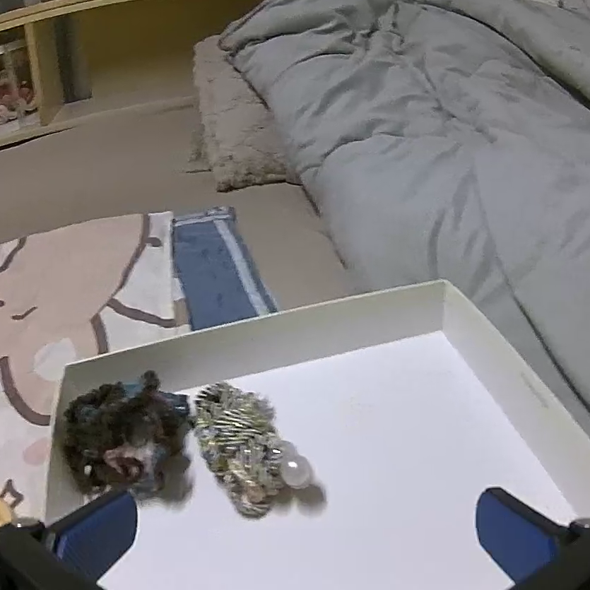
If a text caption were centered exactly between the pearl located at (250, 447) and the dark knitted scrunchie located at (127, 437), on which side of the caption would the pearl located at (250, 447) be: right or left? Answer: Right
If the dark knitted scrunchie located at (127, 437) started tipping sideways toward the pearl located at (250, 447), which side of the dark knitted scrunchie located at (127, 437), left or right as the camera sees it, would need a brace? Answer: Right
